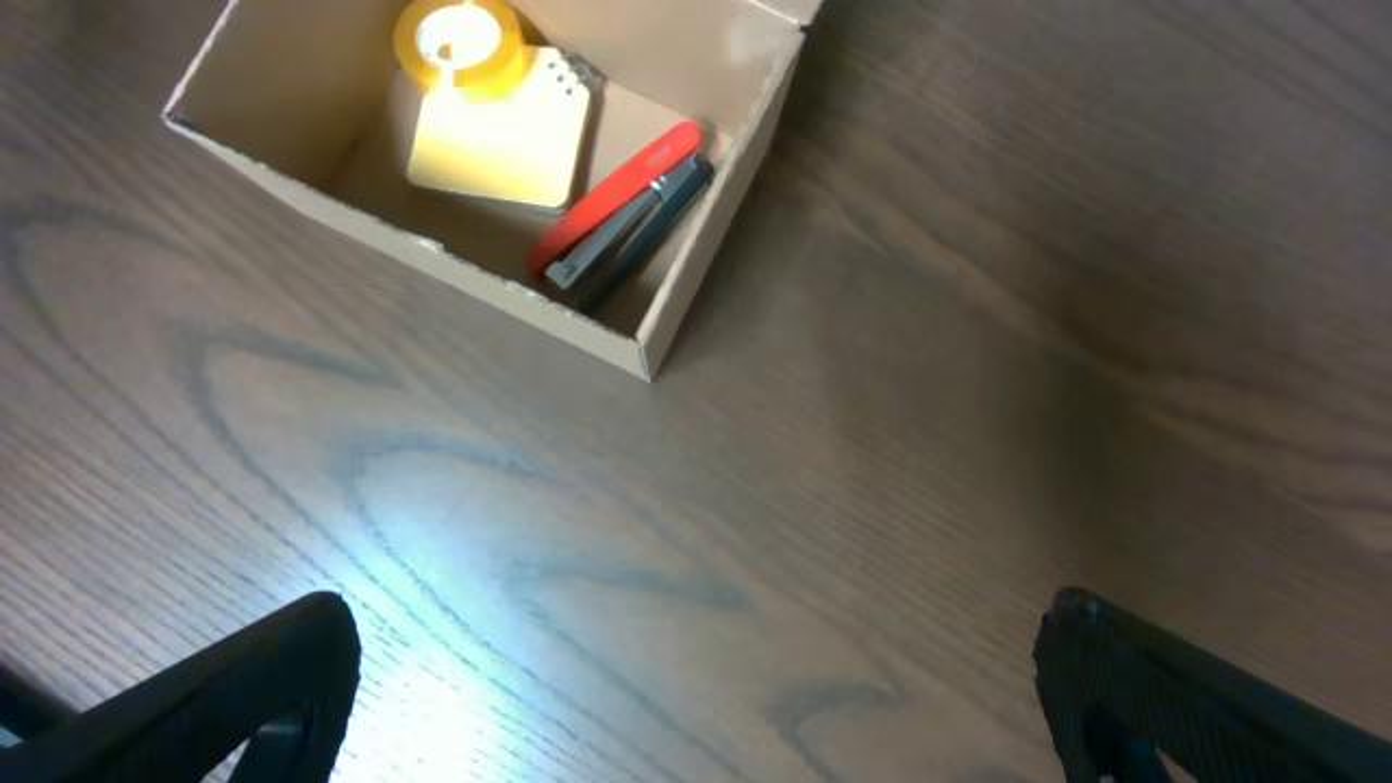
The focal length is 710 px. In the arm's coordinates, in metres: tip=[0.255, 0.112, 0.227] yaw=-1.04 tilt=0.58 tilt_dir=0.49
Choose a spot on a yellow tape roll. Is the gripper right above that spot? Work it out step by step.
Yellow tape roll: pixel (462, 51)
Where the gripper would land: (675, 541)
Offset right in the picture ≈ -0.105 m
Offset up in the picture ≈ 0.228 m
Picture right, in the arm's axes = (cos(yaw), sin(yaw)) = (cos(-1.04), sin(-1.04)) = (0.506, -0.862)
Picture up, in the arm's axes = (-sin(yaw), cos(yaw)) = (0.862, 0.506)
Move = offset right × picture right + offset up × picture up = -0.105 × (0.506, -0.862) + 0.228 × (0.862, 0.506) = (0.143, 0.206) m
Goal = tip + move = (0.255, 0.112) + (0.143, 0.206) = (0.398, 0.318) m
Distance to move = √(0.143² + 0.206²) = 0.251 m
Lined up (within 0.02 m)? 0.251 ≥ 0.02, so no
